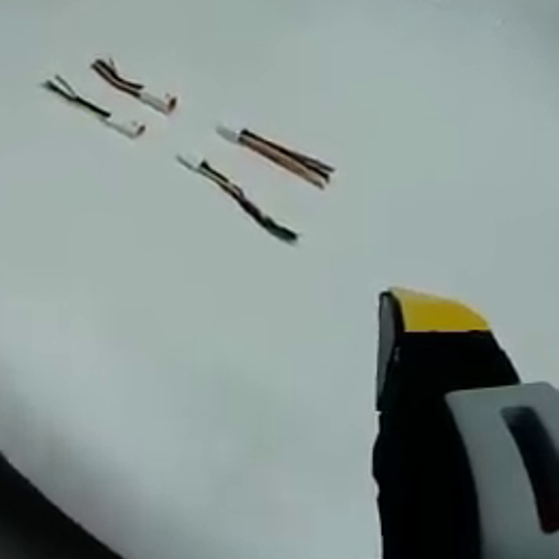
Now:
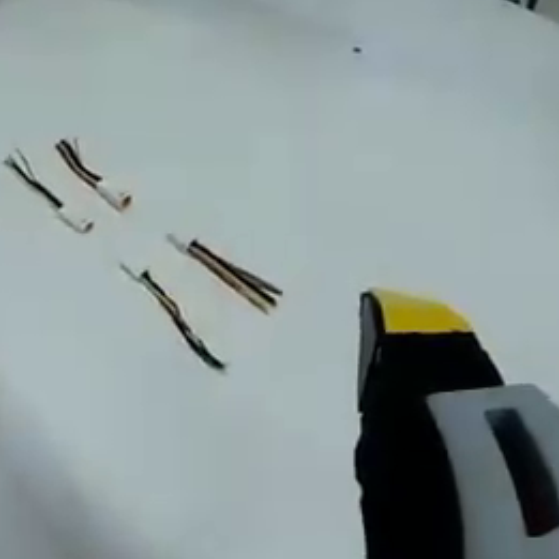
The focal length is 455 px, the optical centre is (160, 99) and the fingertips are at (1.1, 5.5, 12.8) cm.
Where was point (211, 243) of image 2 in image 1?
[260, 131]
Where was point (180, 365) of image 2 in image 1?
[249, 239]
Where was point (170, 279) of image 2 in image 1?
[228, 166]
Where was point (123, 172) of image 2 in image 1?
[160, 81]
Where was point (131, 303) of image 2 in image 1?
[192, 190]
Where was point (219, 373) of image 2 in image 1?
[290, 244]
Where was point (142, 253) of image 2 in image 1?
[196, 147]
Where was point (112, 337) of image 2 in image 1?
[181, 223]
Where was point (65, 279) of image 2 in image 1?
[125, 178]
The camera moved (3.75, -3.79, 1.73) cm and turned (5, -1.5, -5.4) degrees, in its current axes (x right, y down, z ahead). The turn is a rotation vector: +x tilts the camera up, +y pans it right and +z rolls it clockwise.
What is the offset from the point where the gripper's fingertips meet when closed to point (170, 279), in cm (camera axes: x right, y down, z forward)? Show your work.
Match in image 1: (228, 166)
Lens distortion: too large to triangulate
Depth by eye: about 26.0 cm
Right of the camera: about 0.6 cm
Down from the camera: about 10.9 cm
From the fingertips = (right, down, depth) - fingertips = (0.6, 10.9, 26.0) - (1.1, 5.5, 12.8) = (-0.5, 5.4, 13.2) cm
Would closing now pinch that exact spot? no
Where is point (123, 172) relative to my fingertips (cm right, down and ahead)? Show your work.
Match in image 1: (160, 81)
Lens distortion: small
Without the rotation = (160, 81) rotated by (-5, 1.5, 5.4) degrees = (172, 121)
Shift in y = 121 - 172 = -51 px
Pixels from centre = 121 - 99 = 22 px
Depth = (focal length * move down - pixels from centre * move ahead) / shift = (455 * (-3.79) - 22 * 1.73) / (-51) = (-1724.45 - 38.06) / (-51) = -1762.51 / (-51) = 34.6 cm
Right of the camera = (x - centre x) * depth / focal length = (123 - 160) * 34.6 / 455 = -2.8 cm
Down from the camera = (y - centre y) * depth / focal length = (172 - 99) * 34.6 / 455 = 5.6 cm
From the fingertips = (right, down, depth) - fingertips = (-2.8, 5.6, 34.6) - (1.1, 5.5, 12.8) = (-3.9, 0.1, 21.8) cm
Would closing now pinch that exact spot? no
